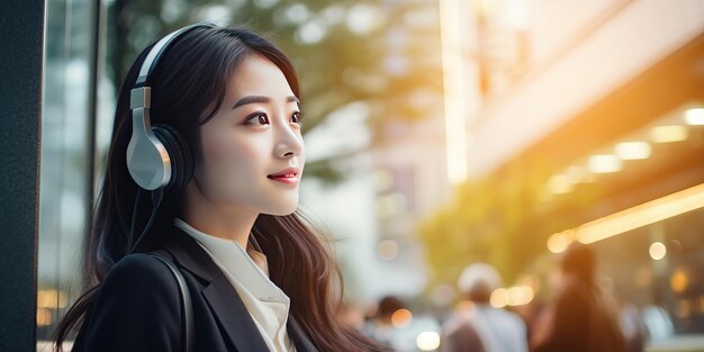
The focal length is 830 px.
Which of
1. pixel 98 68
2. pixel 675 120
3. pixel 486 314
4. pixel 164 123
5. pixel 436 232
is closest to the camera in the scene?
pixel 164 123

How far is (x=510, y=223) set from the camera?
45.1 ft

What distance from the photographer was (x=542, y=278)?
13391mm

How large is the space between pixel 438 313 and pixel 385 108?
28.9 metres

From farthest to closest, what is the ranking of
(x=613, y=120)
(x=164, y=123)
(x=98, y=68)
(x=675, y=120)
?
(x=613, y=120)
(x=675, y=120)
(x=98, y=68)
(x=164, y=123)

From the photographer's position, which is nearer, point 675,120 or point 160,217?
point 160,217

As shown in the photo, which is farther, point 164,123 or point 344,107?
point 344,107

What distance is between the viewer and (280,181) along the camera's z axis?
4.48 feet

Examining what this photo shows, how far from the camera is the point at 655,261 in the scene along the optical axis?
7.75 m

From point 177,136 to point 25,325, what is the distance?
1.21 feet

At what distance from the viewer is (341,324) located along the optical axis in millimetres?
1566

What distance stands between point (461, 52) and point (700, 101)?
13745mm

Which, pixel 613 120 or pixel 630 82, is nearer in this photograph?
pixel 630 82

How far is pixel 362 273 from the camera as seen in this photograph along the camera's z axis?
170 ft

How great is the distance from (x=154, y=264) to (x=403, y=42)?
979cm

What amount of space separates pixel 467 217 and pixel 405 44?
5722 mm

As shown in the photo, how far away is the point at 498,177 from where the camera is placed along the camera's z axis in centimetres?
1708

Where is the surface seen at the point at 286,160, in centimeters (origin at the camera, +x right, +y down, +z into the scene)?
(-11, -3, 137)

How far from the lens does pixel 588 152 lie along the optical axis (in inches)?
463

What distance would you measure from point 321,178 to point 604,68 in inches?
131

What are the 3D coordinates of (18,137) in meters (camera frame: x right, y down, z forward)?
(-0.52, -0.06, 1.30)

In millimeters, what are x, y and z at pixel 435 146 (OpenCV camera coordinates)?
(5711, -1993, 56844)

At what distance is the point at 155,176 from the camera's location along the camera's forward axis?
1270 mm
